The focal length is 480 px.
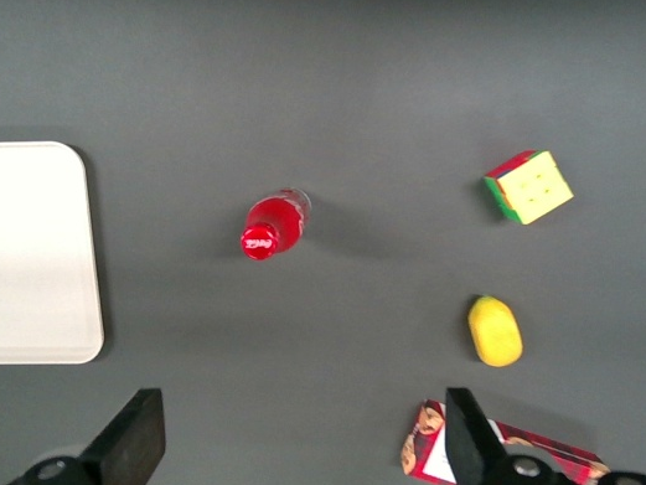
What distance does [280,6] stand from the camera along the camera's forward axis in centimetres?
50.4

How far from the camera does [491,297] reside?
56.3 cm

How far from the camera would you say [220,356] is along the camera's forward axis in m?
0.588

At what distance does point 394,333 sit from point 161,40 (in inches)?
16.70

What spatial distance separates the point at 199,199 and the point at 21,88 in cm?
22.9

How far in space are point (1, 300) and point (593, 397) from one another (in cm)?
73.2

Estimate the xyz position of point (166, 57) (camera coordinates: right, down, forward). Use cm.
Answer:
(-17.0, -20.2, 51.7)

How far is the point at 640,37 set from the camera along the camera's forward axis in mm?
501

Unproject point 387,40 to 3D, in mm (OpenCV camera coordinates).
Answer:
(69, -218, 508)

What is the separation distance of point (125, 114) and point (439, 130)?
350mm

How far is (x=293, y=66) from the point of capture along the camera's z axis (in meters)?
0.516

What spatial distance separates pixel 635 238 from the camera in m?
0.546

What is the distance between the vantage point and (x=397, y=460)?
24.06 inches

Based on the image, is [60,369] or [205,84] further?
[60,369]

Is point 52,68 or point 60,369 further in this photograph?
point 60,369

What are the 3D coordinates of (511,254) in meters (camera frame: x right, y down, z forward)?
(0.219, 0.014, 0.553)

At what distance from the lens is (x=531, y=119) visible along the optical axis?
1.710 feet

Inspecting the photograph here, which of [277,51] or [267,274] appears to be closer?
[277,51]

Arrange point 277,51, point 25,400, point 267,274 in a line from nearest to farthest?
point 277,51 → point 267,274 → point 25,400

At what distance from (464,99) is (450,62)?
1.68 inches

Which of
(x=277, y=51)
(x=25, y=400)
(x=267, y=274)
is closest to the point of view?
(x=277, y=51)

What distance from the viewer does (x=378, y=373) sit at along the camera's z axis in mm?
587

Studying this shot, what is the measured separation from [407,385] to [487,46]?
1.322 feet
